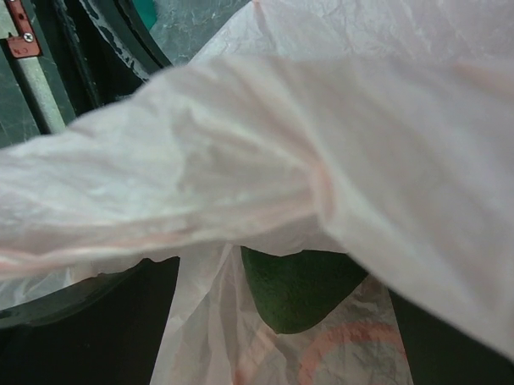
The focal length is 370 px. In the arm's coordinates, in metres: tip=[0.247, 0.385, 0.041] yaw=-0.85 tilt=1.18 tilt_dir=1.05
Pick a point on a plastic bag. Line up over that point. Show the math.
Plastic bag: pixel (434, 169)
Going straight down, the gripper lands at: (307, 248)
Error right in the image: about 0.052 m
Error up in the image: about 0.032 m
Image right, in the arm's axes = (cos(yaw), sin(yaw)) = (cos(-0.85), sin(-0.85)) = (0.660, -0.751)
Image up, in the arm's axes = (-sin(yaw), cos(yaw)) = (0.751, 0.660)
Move = error right * image right + error up * image up = 0.052 * (0.660, -0.751) + 0.032 * (0.751, 0.660) = (0.058, -0.018) m
Goal = tip + move = (0.247, 0.385) + (0.058, -0.018) = (0.305, 0.367) m
Distance to move = sqrt(0.058^2 + (-0.018)^2) = 0.061 m
Lined up to begin with (within 0.02 m)? 0.061 >= 0.02, so no
